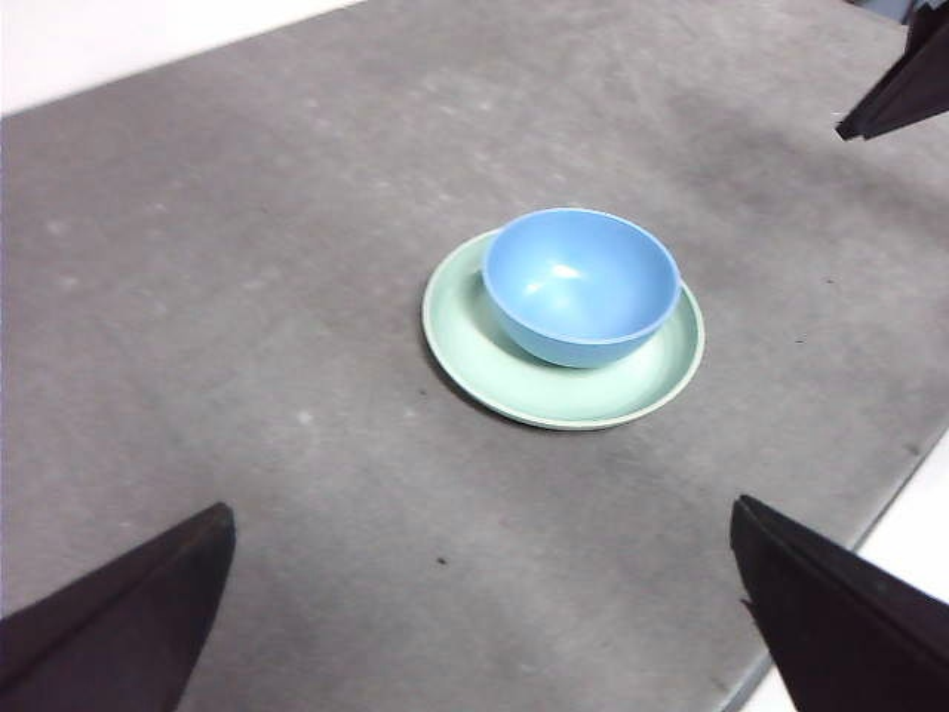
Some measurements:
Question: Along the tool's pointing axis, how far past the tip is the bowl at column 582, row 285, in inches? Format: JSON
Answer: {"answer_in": 15.7}

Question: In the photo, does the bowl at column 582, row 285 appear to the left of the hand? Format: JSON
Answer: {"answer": false}

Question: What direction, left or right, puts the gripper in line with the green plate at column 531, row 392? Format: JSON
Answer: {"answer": "right"}

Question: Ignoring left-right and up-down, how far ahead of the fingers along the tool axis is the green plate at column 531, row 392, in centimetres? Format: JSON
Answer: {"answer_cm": 31.6}

